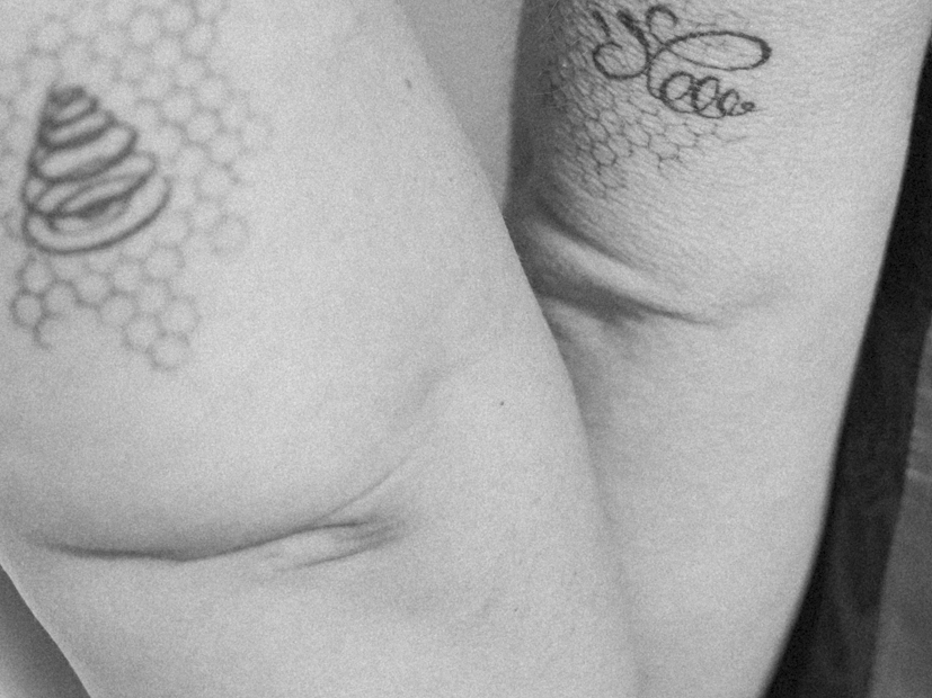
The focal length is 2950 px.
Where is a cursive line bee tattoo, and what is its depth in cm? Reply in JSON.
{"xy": [632, 71], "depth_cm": 58.5}
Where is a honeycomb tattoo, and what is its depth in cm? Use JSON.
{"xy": [121, 162], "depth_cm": 49.4}
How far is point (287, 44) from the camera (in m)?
0.499
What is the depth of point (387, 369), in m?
0.517
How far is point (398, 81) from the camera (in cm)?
52.1
